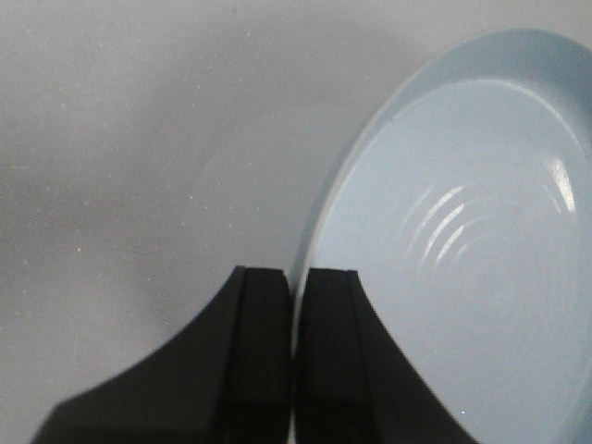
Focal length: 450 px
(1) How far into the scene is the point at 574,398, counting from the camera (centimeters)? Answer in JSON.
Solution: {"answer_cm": 18.7}
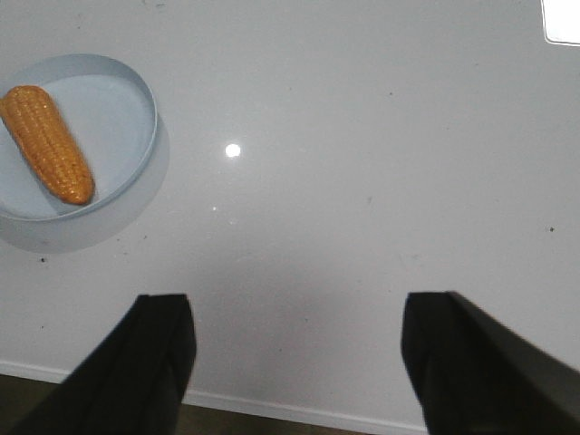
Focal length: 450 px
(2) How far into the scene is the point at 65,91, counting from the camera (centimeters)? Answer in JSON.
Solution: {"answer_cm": 45.7}
